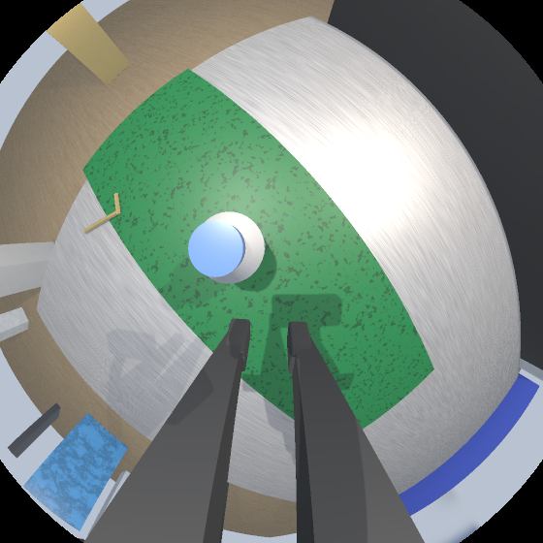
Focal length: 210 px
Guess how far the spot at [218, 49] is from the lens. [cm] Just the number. 77.8
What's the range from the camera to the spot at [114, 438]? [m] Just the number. 1.130
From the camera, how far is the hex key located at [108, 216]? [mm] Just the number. 208
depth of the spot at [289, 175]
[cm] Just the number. 21.6
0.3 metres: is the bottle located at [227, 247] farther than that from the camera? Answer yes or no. no
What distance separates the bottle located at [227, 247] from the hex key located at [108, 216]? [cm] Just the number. 23.1
